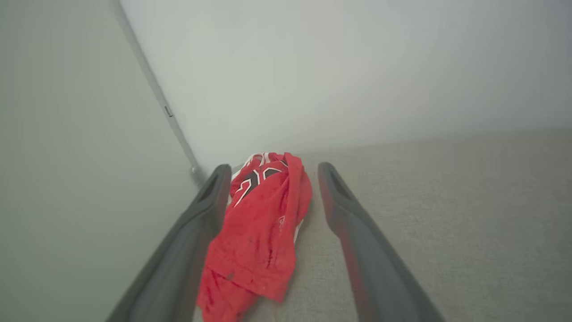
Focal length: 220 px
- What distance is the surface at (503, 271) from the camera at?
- 19.1 centimetres
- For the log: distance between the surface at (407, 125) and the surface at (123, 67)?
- 77.1 centimetres
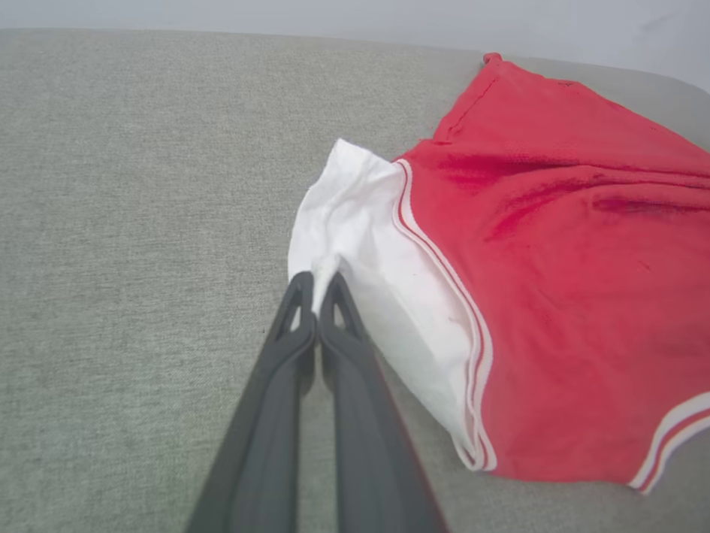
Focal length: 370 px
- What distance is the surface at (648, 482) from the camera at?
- 17.0 centimetres
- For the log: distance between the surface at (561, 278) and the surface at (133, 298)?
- 23.0 centimetres
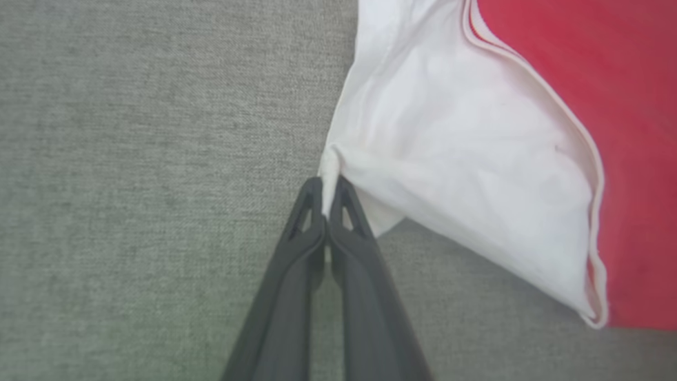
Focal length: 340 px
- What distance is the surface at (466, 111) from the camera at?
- 13.5 centimetres
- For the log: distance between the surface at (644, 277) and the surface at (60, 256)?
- 21.6 centimetres
